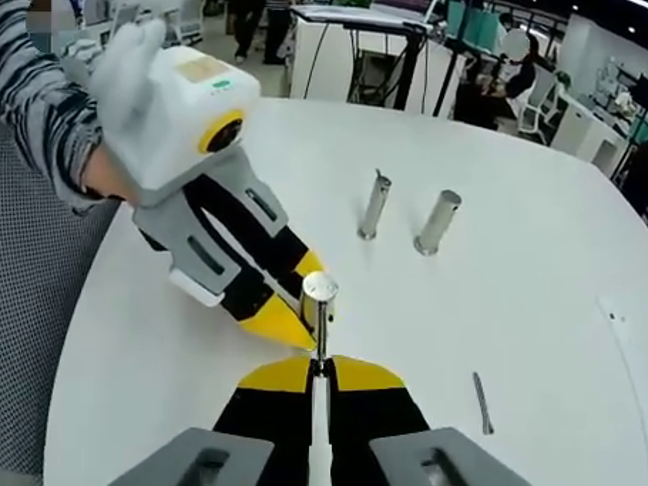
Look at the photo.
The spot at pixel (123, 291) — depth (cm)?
19.9 centimetres.
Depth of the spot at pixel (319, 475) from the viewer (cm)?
14.1 centimetres.
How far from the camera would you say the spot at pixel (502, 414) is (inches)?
6.9 inches.
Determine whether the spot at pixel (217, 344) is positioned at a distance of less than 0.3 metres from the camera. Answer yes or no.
Yes.
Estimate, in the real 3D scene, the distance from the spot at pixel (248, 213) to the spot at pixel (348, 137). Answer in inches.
11.3 inches.
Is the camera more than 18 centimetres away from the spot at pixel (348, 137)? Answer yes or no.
Yes.
